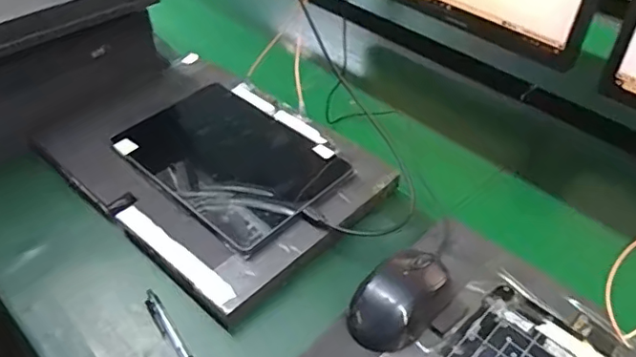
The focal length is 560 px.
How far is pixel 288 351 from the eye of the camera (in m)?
0.51

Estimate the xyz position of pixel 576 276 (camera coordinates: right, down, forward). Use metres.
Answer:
(0.276, 0.105, 0.595)

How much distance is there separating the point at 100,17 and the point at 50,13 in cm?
5.6

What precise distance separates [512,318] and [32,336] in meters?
0.44

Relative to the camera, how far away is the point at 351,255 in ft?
1.90

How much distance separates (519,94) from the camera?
83.5 cm

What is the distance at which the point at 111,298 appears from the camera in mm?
541

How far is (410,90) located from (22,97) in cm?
57.5

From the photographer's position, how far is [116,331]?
0.52 m

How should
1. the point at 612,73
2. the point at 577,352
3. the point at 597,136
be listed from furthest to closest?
the point at 597,136, the point at 612,73, the point at 577,352

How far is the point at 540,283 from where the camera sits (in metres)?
0.53

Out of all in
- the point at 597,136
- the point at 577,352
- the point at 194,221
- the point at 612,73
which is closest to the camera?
the point at 577,352

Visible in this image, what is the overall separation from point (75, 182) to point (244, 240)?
0.726 ft

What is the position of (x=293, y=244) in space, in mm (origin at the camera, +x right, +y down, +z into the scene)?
(-25, 67, 560)

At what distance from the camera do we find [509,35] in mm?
829

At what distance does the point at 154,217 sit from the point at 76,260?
0.09 m

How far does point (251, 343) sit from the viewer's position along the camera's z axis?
516mm

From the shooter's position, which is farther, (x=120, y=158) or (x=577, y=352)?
(x=120, y=158)

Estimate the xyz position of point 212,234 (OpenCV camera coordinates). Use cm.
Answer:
(-10.8, 5.7, 57.1)

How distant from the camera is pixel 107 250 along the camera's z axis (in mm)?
584

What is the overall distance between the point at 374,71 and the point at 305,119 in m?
0.30

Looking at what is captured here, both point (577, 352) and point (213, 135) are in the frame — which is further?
point (213, 135)

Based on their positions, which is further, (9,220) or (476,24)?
(476,24)
